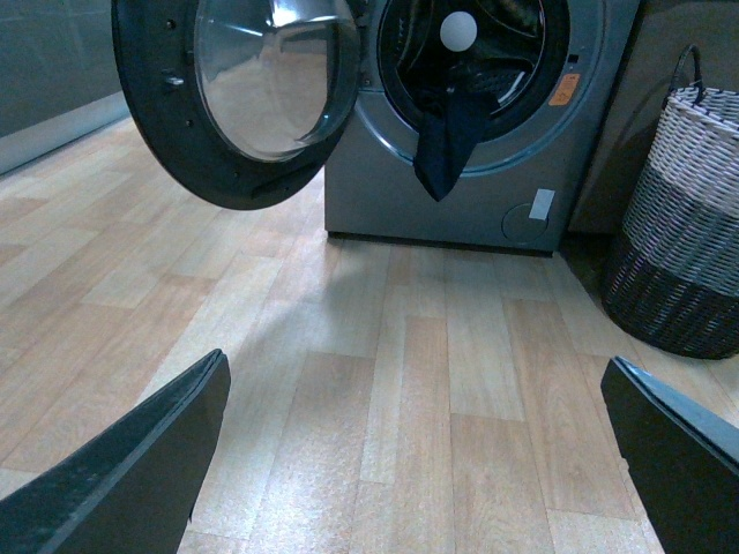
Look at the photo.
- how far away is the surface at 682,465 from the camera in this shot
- 7.9 cm, roughly.
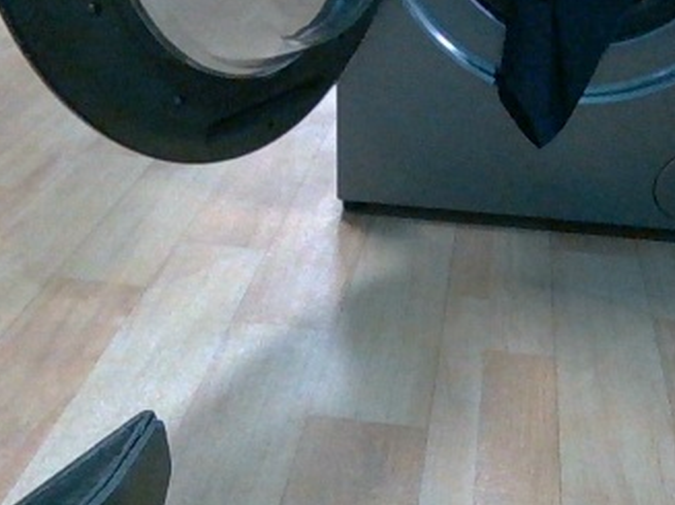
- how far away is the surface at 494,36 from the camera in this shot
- 103.2 cm, roughly.
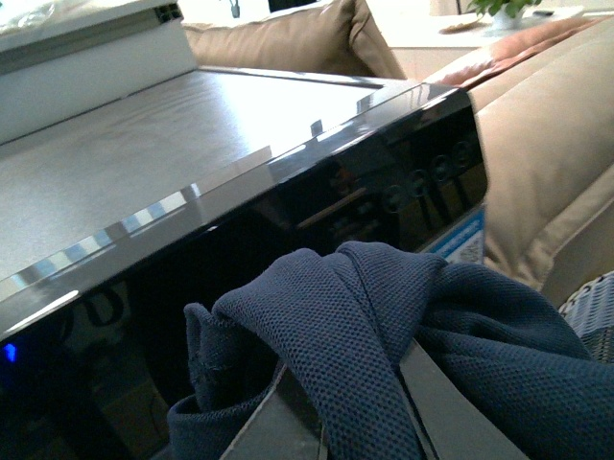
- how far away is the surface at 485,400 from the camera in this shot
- 7.5 cm, roughly.
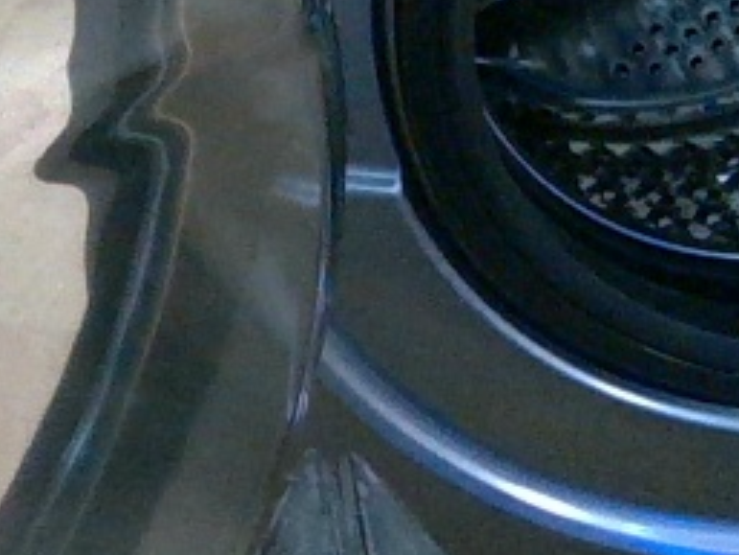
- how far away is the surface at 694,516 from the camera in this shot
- 55.2 cm, roughly.
